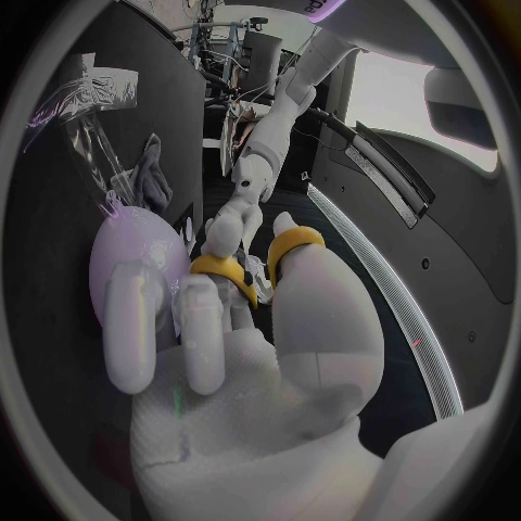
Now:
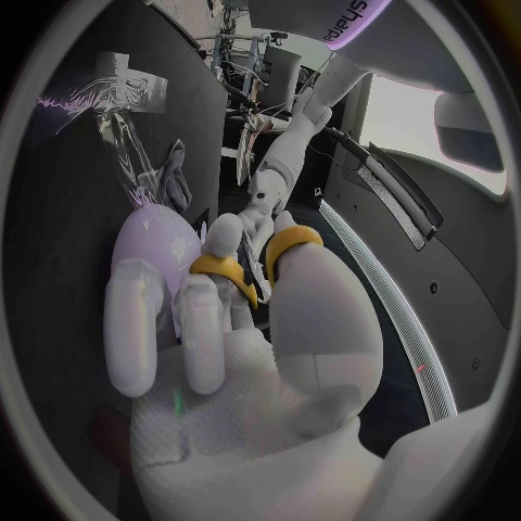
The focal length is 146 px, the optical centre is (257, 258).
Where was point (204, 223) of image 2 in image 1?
[189, 219]
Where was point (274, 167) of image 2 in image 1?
[258, 152]
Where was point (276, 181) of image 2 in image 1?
[261, 167]
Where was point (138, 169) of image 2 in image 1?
[109, 172]
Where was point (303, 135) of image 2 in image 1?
[287, 116]
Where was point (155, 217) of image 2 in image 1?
[130, 222]
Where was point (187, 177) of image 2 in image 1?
[165, 172]
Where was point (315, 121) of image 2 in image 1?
[299, 101]
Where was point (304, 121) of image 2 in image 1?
[287, 102]
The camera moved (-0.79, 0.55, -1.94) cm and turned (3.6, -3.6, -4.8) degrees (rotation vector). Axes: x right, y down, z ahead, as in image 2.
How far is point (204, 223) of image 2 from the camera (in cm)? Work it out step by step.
Same point in image 1: (189, 219)
Lens distortion: too large to triangulate
Estimated depth ≈ 61.7 cm
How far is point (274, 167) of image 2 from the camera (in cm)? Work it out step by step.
Same point in image 1: (258, 152)
Lens distortion: too large to triangulate
Estimated depth ≈ 36.0 cm
